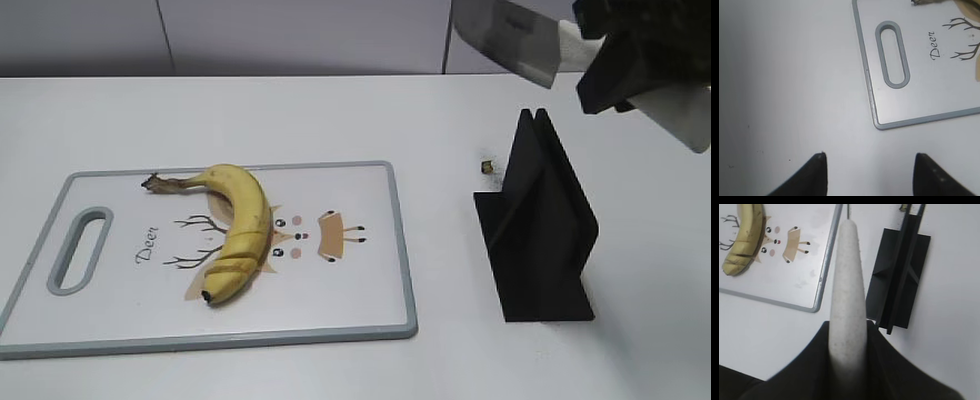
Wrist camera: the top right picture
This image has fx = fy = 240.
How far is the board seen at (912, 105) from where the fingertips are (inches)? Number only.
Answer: 9.6
